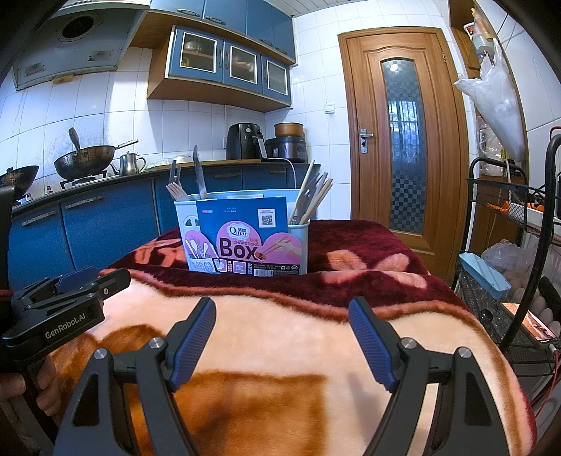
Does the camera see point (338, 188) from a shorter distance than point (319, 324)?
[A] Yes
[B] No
B
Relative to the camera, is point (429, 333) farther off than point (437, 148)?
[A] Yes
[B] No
B
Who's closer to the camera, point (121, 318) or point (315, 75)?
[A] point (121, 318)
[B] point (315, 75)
A
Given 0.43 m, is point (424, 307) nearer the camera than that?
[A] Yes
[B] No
A
